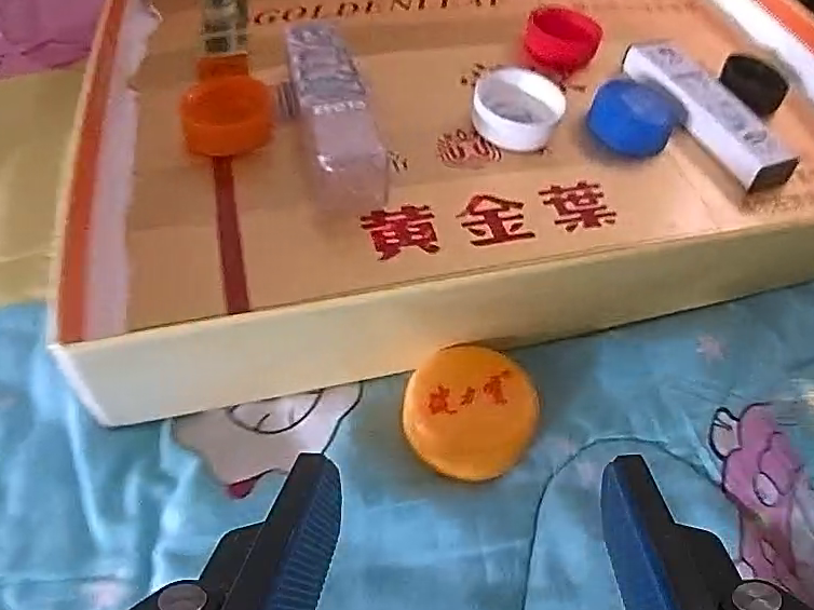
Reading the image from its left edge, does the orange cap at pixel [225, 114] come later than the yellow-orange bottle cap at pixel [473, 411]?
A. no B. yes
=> A.
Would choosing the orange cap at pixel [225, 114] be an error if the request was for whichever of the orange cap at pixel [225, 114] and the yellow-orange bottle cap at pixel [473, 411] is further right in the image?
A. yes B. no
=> A.
